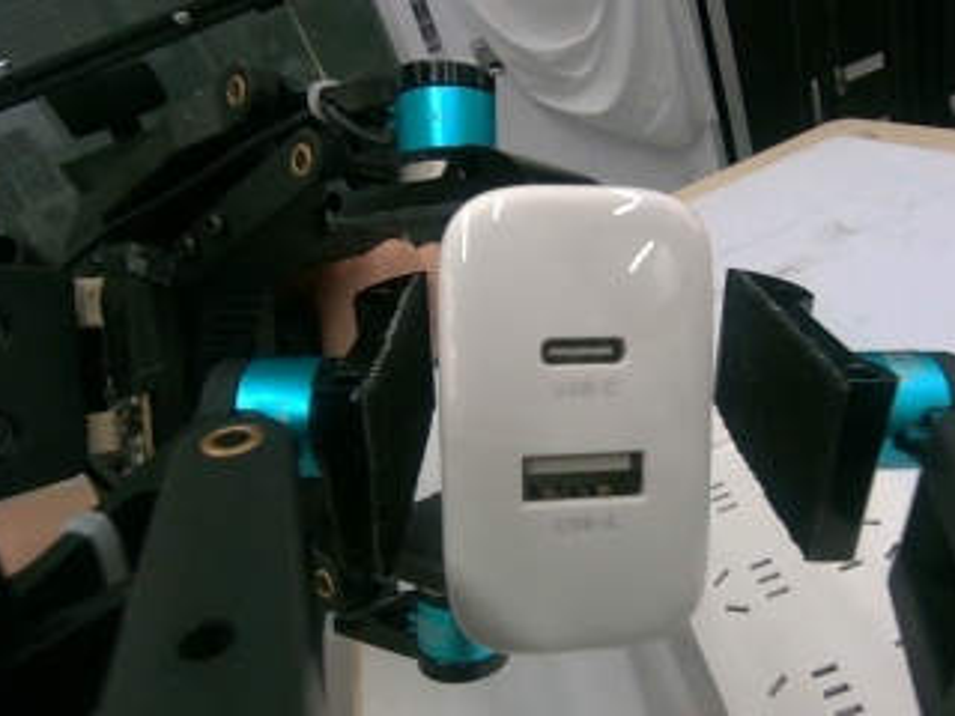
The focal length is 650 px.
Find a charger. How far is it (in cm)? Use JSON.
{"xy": [574, 329], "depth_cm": 6.2}
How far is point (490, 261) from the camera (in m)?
0.061
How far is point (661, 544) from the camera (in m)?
0.065
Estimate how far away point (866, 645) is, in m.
0.187
